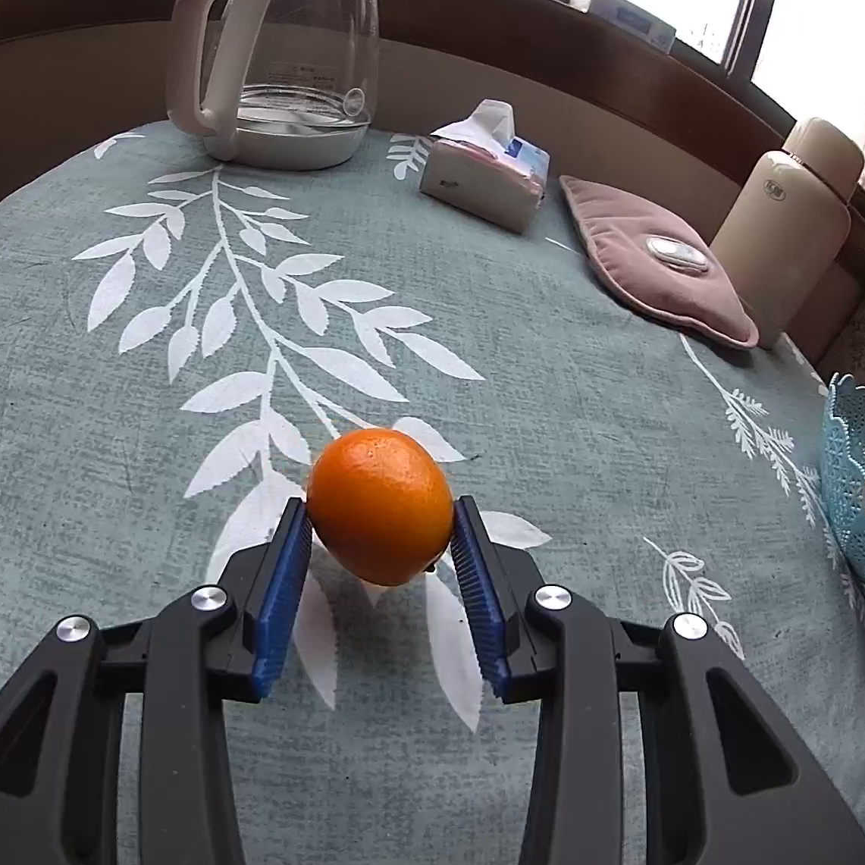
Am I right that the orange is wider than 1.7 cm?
yes
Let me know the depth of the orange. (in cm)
10.4 cm
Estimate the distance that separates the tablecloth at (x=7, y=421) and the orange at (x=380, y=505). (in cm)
13.8 cm
